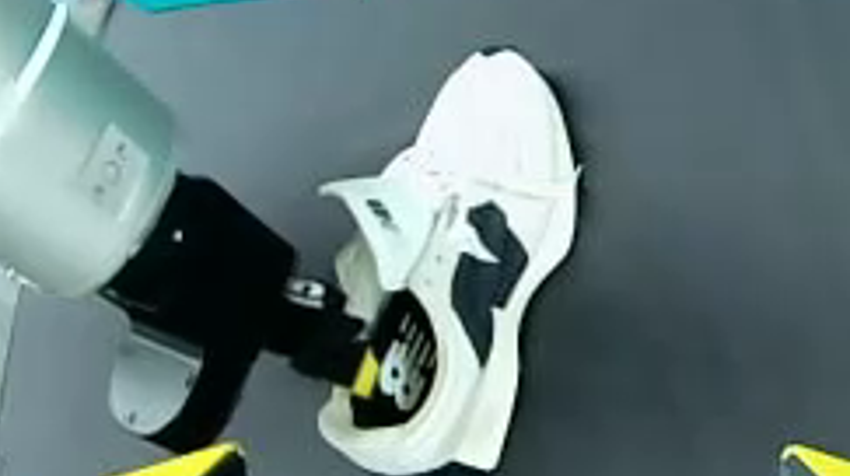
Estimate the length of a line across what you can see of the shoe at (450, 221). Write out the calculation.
Real size ≈ 26.3 cm
Opposite edges: (443, 462), (455, 70)
Apparent size = sqrt((455 - 443)^2 + (462 - 70)^2) = 392 px
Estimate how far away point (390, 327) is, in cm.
42.4
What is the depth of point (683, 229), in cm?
45.6
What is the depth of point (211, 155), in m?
0.685
